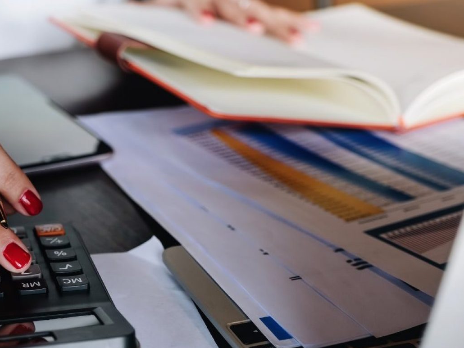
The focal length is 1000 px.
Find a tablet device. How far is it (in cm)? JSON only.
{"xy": [24, 122], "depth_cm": 67.4}
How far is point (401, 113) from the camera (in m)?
0.63
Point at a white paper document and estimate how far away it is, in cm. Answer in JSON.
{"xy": [328, 181], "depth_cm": 60.2}
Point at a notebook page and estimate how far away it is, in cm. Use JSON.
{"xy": [197, 39], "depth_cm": 73.5}
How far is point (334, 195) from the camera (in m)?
0.58
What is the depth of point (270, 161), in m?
0.64
